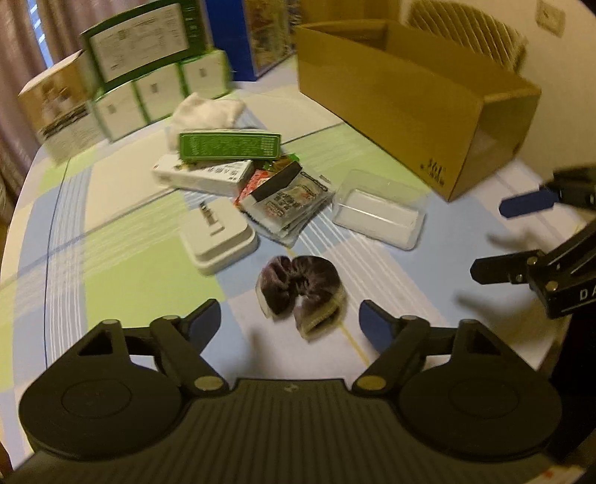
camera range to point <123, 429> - 39 mm
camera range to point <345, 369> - 184 mm
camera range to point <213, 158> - 290 mm
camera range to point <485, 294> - 205 mm
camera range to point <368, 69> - 279 mm
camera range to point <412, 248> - 244 mm
